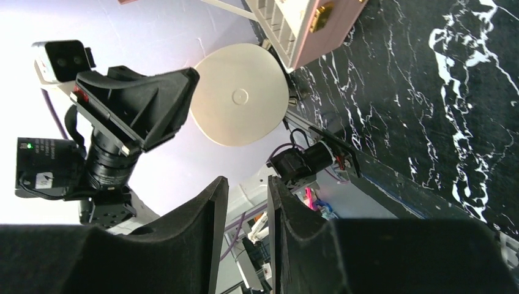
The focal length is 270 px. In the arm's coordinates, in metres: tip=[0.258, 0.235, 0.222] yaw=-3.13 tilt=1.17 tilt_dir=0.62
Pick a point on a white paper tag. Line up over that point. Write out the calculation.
White paper tag: pixel (44, 177)
Where the gripper would land: right of the picture
Error right in the picture ~ -0.110 m
Error up in the picture ~ -0.139 m
Picture right, in the arm's axes = (cos(yaw), sin(yaw)) = (cos(-3.13), sin(-3.13)) = (-1.000, -0.012)
Picture up, in the arm's axes = (-sin(yaw), cos(yaw)) = (0.012, -1.000)
Move = error right * picture right + error up * picture up = -0.110 * (-1.000, -0.012) + (-0.139) * (0.012, -1.000) = (0.108, 0.140) m
New position = tip + move = (0.258, 0.235) + (0.108, 0.140) = (0.366, 0.375) m
Distance to move = sqrt(0.108**2 + 0.140**2) = 0.177 m
Lined up already (within 0.02 m)? 0.177 >= 0.02, so no
